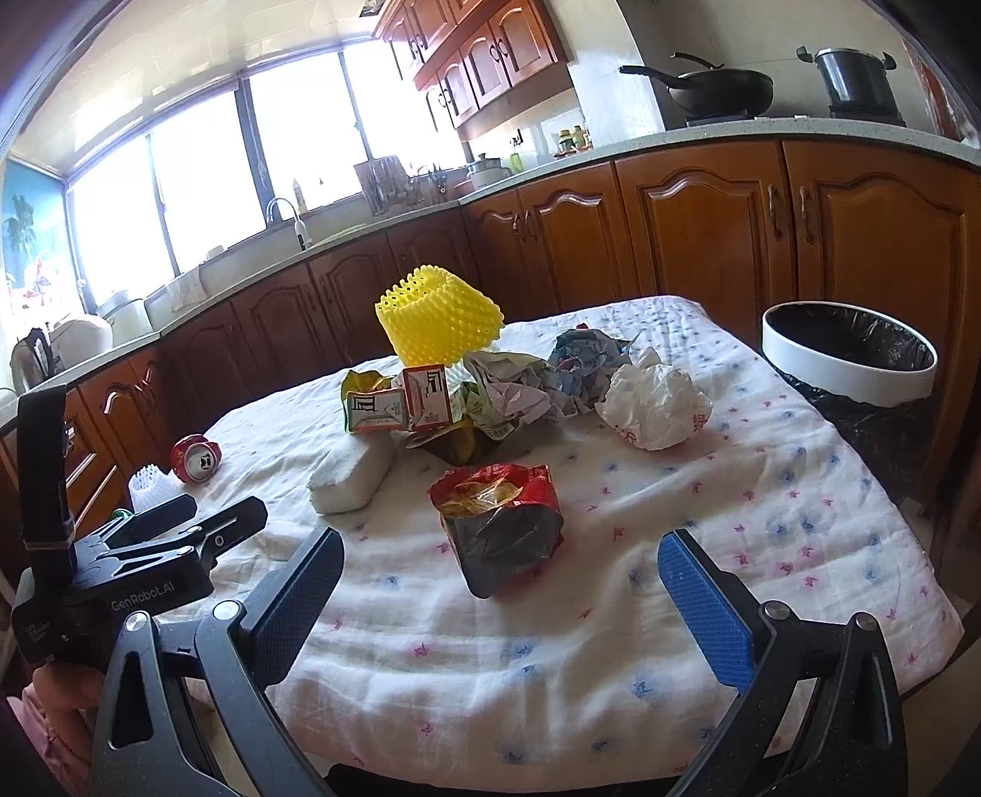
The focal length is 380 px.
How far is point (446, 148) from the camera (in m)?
1.892
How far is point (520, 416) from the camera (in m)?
0.248
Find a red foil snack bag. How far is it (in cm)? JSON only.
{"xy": [498, 513], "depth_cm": 15.8}
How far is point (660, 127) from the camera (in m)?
0.839
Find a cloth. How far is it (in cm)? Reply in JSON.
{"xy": [574, 679], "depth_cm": 12.9}
